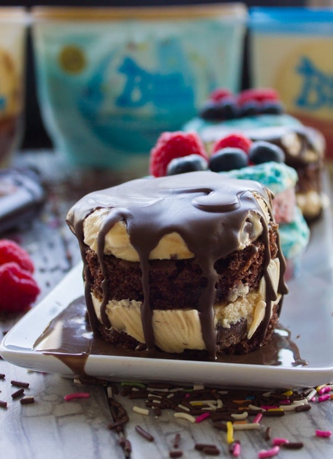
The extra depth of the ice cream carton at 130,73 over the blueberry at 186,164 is 21 cm.
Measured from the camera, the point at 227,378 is 34 cm away.
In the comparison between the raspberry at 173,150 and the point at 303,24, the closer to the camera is the raspberry at 173,150.
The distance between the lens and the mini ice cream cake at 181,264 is 35 cm.
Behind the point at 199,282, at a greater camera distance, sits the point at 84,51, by 27 cm.
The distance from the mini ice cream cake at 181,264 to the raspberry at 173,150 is 10 cm.
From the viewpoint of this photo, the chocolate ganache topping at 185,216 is 35 cm away.
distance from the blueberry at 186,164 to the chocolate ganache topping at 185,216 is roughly 7 cm
